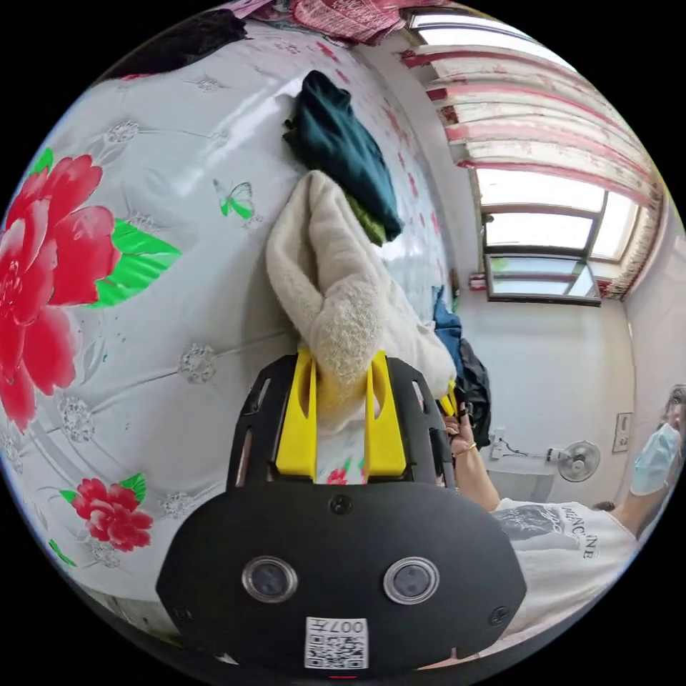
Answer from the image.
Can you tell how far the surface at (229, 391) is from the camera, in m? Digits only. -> 0.156
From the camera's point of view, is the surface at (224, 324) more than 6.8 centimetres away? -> Yes.
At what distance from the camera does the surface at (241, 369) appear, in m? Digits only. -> 0.165
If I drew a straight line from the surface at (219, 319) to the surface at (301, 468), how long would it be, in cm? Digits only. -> 14.0
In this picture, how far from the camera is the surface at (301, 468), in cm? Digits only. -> 6.0
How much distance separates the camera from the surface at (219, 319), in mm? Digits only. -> 145
